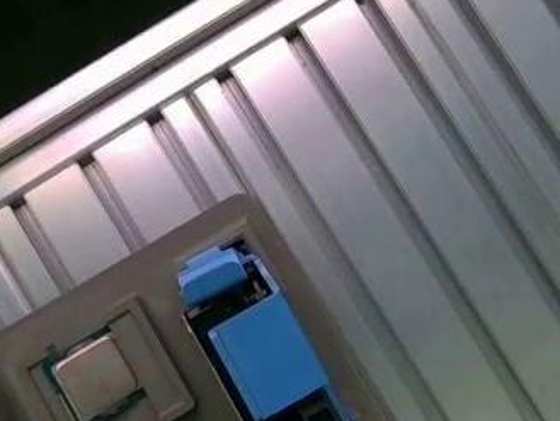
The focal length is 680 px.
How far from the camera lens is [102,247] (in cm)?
32.2

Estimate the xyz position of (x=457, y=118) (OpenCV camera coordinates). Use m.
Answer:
(0.086, -0.045, 0.336)

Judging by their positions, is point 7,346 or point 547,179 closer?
point 7,346

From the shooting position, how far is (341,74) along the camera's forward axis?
1.095ft

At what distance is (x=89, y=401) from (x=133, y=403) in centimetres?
2.1

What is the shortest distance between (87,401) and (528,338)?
210 millimetres

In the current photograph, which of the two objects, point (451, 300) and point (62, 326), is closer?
point (62, 326)

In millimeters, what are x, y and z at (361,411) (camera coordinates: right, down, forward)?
(38, 94, 320)

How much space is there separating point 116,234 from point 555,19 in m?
0.241

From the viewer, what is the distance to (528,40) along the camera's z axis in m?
0.339

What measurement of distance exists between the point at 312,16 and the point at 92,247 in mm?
157

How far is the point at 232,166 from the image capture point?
0.330m

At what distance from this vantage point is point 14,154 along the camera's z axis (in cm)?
32.8

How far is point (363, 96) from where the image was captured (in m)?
0.334

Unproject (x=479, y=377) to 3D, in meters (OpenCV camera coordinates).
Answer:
(0.095, 0.080, 0.331)

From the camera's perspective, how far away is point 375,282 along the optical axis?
330 millimetres

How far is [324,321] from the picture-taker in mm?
322

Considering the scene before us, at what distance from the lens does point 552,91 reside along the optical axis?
338 mm

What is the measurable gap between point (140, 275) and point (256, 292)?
15.3cm

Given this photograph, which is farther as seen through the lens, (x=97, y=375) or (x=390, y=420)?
(x=390, y=420)

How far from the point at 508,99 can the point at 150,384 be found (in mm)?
220
